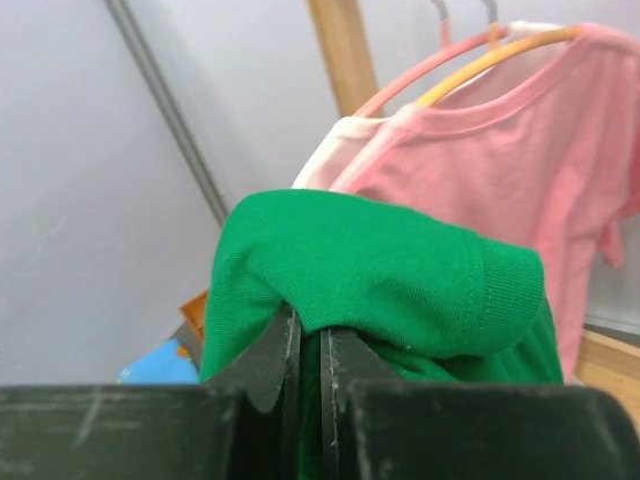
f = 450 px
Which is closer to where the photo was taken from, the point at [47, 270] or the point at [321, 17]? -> The point at [321, 17] is nearer the lens.
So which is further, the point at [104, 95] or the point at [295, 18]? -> The point at [104, 95] is the more distant one.
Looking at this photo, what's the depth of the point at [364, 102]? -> I'd estimate 42.9 cm.
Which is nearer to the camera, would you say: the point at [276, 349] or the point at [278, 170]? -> The point at [276, 349] is nearer the lens.
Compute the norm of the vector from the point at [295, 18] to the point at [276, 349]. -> It's about 64.1 cm.
